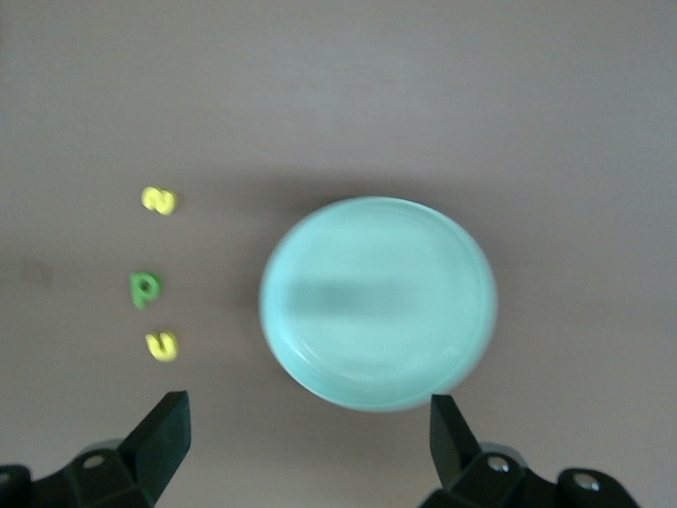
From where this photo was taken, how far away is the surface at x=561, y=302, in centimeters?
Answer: About 37.2 cm from the camera.
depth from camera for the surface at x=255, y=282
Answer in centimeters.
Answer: 37.3 cm.
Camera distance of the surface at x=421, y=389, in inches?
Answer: Maybe 14.9 in.
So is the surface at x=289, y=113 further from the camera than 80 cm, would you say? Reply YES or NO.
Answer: NO
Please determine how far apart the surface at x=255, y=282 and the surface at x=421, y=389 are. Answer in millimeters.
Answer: I'd say 183 mm.
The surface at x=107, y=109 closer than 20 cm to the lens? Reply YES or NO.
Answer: NO
